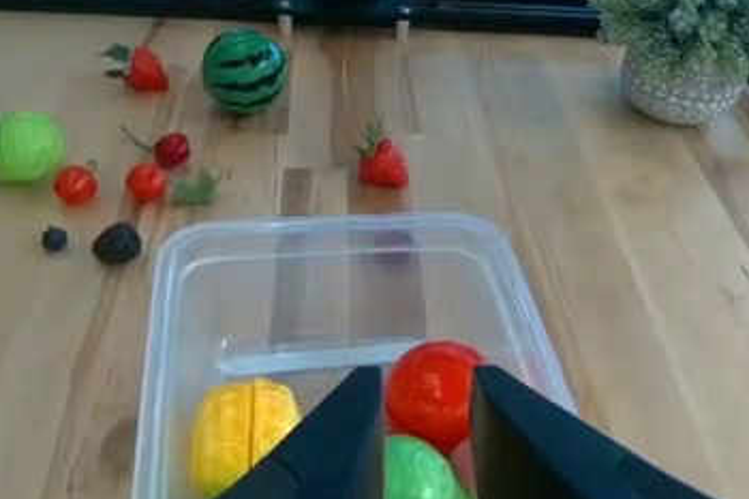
Input: If the robot picked up the green fruit located at column 245, row 58 and set it down at the yellow ribbed toy fruit located at column 251, row 412, would the object move farther from the camera or closer to the camera?
Output: closer
Input: Looking at the gripper camera image, is the green fruit located at column 245, row 58 narrower than 24 mm?
Output: no
Input: In the image, going from the yellow ribbed toy fruit located at column 251, row 412 to the green fruit located at column 245, row 58, is the direction up or down?
Output: up
Input: If we moved the green fruit located at column 245, row 58 instead of the camera, which way sideways would it need to go to be horizontally centred in the photo?
Output: right
